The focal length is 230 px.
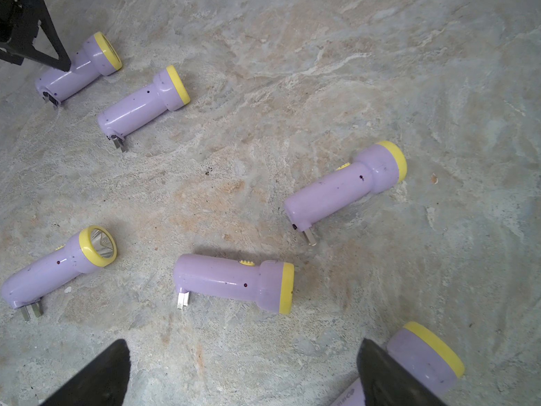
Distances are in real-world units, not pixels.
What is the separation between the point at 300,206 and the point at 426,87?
235 millimetres

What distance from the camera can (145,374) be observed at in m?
0.224

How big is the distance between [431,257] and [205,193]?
0.853 ft

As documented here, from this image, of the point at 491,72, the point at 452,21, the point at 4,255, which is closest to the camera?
the point at 4,255

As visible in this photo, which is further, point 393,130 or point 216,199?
point 393,130

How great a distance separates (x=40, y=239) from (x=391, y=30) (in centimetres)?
55.7

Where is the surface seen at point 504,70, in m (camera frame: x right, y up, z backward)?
(0.285, 0.152, -0.342)

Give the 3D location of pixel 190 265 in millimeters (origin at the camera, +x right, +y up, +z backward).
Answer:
(-84, -61, -227)

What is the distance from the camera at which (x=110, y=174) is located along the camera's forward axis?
302 mm

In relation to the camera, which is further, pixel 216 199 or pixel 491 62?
pixel 491 62

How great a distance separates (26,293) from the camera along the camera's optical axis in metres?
0.222

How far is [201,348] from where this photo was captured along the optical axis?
0.233 metres

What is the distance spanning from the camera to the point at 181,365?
22.8 cm

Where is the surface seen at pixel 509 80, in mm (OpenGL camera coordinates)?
(286, 138, -337)

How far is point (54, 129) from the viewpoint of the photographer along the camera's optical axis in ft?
1.077

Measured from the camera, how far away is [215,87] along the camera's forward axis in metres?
0.345

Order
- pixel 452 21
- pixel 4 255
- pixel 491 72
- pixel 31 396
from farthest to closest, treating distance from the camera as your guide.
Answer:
pixel 452 21 > pixel 491 72 > pixel 4 255 > pixel 31 396

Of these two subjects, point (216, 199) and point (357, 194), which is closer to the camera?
point (357, 194)

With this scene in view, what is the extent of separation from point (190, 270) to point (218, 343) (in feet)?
0.266

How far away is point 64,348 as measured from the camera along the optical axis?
0.758 feet

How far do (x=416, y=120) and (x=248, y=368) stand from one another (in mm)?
334

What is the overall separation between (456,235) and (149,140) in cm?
38.8

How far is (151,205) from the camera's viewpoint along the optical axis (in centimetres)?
28.6
